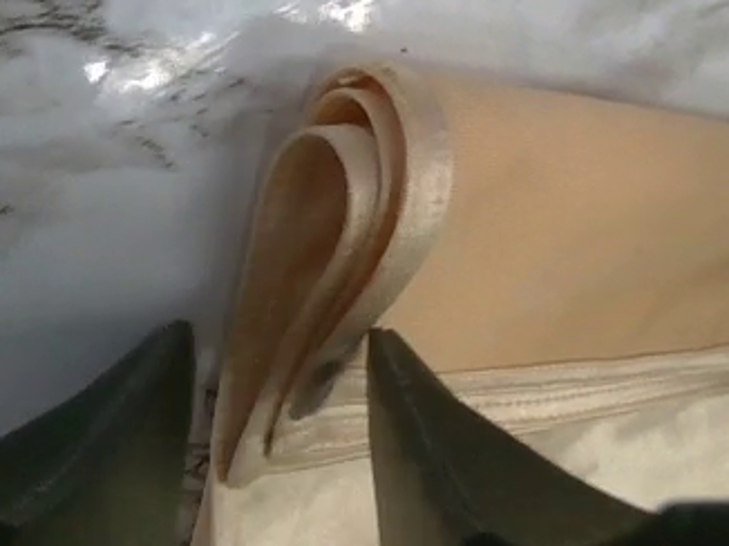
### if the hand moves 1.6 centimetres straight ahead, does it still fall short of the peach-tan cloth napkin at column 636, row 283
yes

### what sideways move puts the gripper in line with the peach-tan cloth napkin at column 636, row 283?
3 inches to the right

